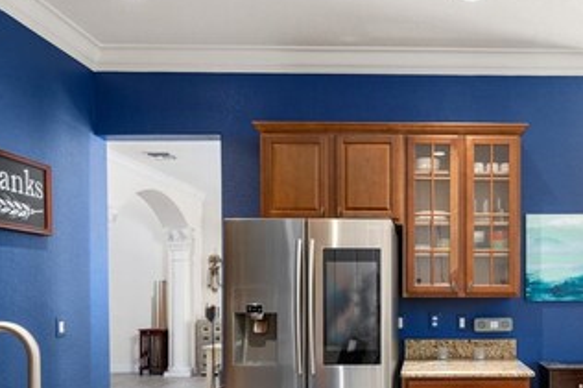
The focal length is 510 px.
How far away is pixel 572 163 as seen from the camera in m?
3.41

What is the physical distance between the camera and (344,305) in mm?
2870

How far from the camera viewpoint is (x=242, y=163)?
12.4ft

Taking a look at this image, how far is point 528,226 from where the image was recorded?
3.41 meters

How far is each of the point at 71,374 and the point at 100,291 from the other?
0.63 meters

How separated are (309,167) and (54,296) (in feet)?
5.78

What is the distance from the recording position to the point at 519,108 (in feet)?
11.5

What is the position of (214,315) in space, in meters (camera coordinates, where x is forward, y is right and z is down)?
(7.88, -1.11, 1.85)

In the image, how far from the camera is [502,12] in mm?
2957

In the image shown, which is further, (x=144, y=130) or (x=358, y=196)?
(x=144, y=130)

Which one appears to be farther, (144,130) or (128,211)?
(128,211)

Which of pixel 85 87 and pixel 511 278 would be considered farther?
pixel 85 87

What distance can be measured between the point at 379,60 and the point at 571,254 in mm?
1904

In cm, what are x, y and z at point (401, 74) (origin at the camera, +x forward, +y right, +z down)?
(364, 79, -82)

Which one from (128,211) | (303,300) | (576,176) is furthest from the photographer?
(128,211)

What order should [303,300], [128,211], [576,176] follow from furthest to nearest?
[128,211], [576,176], [303,300]

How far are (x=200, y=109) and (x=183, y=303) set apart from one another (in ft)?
16.3

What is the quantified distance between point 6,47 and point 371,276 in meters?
2.35

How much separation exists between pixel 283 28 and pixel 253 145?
0.80m

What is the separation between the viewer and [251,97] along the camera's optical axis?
3.82 meters

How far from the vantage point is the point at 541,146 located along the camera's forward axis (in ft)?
11.3

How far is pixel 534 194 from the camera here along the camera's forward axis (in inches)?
135

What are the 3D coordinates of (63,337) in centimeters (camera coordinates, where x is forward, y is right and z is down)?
(349, -142, 93)
